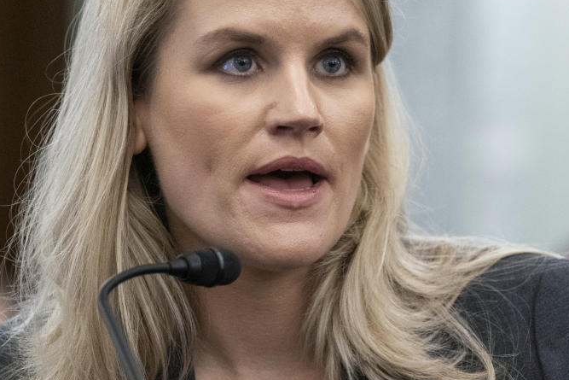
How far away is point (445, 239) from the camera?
12.6 ft

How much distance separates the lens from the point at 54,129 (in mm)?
3954

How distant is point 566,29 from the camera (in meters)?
7.62

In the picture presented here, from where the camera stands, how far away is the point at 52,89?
28.1ft

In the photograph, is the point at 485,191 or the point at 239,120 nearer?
the point at 239,120

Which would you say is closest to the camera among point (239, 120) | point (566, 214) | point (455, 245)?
point (239, 120)

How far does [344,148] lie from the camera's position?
3.26 meters

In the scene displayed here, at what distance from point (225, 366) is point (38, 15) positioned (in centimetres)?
504

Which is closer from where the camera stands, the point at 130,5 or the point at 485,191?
the point at 130,5

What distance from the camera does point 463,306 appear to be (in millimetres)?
3540

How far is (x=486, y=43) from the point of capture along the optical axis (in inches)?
308

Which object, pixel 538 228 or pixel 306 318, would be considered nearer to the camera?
pixel 306 318

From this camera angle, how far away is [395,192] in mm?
3740

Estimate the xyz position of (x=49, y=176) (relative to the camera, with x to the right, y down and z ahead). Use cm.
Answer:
(-38, -2, 380)

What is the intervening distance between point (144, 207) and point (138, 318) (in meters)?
0.21

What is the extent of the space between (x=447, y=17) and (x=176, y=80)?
4.61 meters

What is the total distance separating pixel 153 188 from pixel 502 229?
4237 mm

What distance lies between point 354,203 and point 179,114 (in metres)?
0.39

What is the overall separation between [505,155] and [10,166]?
178cm

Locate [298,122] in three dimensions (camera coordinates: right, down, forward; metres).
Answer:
(0.02, -0.09, 3.14)

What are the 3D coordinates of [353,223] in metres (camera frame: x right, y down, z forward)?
(0.11, 0.05, 3.68)

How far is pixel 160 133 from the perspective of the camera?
3.41 meters

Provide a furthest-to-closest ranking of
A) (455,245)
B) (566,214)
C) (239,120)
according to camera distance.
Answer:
(566,214)
(455,245)
(239,120)
